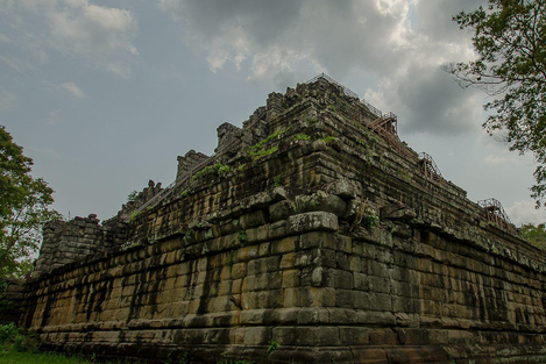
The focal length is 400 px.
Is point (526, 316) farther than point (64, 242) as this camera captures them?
No

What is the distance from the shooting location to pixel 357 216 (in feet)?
23.1

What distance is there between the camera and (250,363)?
656cm

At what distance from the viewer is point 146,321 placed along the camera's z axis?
9773 millimetres

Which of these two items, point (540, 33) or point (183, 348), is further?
point (540, 33)

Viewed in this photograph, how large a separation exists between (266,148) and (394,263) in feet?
25.6

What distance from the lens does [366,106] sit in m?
22.9

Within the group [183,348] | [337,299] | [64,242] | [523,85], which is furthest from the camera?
[64,242]

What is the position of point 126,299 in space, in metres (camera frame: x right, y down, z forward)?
(-3.66, 2.97, 11.08)

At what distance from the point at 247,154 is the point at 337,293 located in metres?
8.87

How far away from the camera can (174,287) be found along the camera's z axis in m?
9.50

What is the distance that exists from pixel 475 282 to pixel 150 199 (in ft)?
64.6

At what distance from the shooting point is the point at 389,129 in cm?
2232

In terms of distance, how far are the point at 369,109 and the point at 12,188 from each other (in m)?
20.0

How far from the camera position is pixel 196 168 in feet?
75.2

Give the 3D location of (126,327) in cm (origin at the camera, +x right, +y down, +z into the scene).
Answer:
(-343, 346, 1045)

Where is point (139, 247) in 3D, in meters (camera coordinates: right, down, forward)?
(-3.33, 1.62, 10.89)

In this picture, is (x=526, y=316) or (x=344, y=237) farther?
(x=526, y=316)

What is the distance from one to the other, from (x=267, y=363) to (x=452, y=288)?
202 inches

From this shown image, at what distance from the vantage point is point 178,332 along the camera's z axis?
8635 millimetres

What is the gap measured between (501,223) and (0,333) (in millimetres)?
22365

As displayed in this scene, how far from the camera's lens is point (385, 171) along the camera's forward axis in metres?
12.5

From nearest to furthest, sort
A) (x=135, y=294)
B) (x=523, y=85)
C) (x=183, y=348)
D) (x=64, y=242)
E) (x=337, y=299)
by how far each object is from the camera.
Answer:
1. (x=337, y=299)
2. (x=183, y=348)
3. (x=135, y=294)
4. (x=523, y=85)
5. (x=64, y=242)
